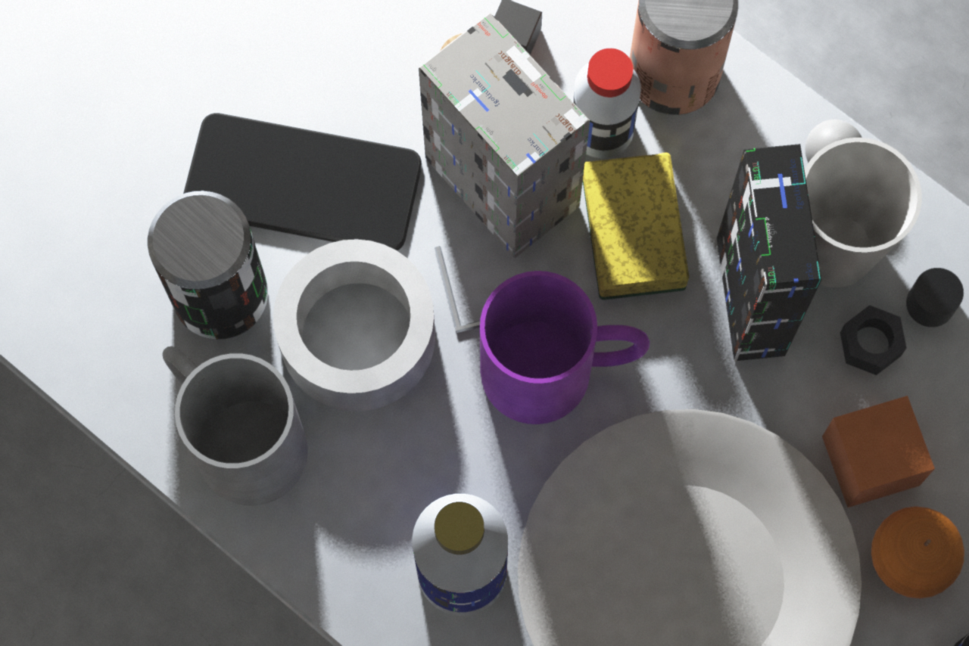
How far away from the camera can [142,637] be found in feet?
6.98

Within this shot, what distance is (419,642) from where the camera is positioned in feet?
4.67

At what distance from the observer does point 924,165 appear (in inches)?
89.34

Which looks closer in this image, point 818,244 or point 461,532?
point 461,532

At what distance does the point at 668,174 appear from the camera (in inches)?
58.70

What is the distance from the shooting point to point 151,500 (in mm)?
2168

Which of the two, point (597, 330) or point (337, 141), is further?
point (337, 141)

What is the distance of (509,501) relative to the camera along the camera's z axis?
1452mm

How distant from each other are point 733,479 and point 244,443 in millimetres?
329

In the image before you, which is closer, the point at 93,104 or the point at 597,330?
the point at 597,330

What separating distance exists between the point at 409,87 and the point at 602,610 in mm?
396

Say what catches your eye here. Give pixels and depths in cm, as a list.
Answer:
- box (503, 134): 135.6 cm
- mug (239, 425): 146.3 cm

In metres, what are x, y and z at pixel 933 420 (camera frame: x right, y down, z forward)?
(0.304, 0.066, 1.467)

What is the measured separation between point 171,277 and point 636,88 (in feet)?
1.10

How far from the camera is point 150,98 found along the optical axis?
5.040ft

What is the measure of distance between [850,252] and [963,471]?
183 millimetres

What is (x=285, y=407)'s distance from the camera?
1445mm

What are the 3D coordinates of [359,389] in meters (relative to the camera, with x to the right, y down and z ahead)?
(-0.082, 0.044, 1.425)
